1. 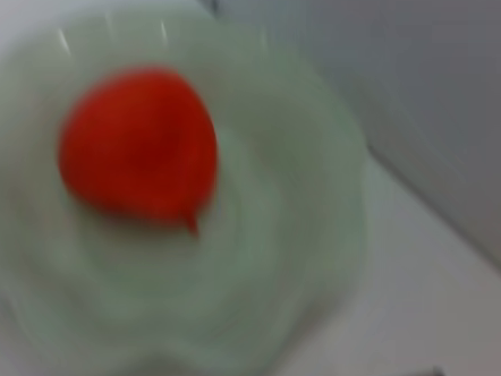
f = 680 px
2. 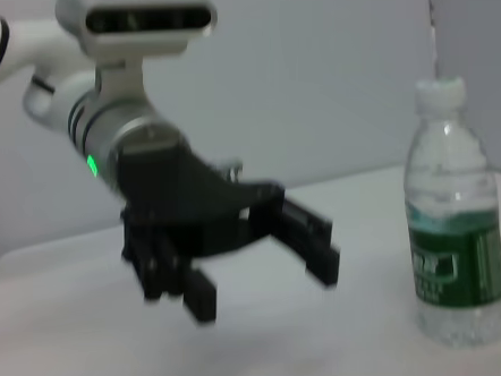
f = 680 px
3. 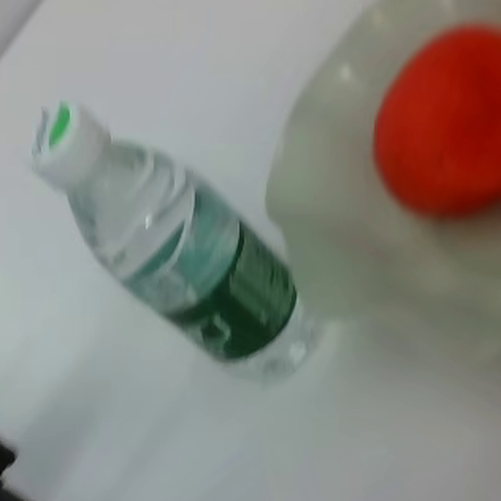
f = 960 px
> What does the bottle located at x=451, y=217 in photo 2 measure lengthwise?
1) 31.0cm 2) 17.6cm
2
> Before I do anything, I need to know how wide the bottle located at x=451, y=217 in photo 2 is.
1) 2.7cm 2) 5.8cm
2
